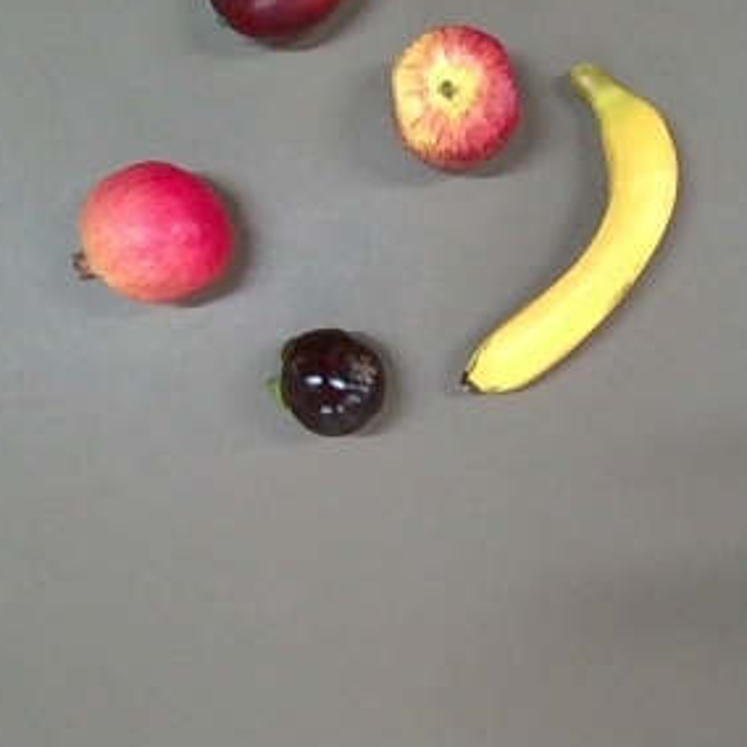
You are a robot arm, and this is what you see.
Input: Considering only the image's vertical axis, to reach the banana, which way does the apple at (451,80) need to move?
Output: down
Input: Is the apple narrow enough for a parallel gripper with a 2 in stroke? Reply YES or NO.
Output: NO
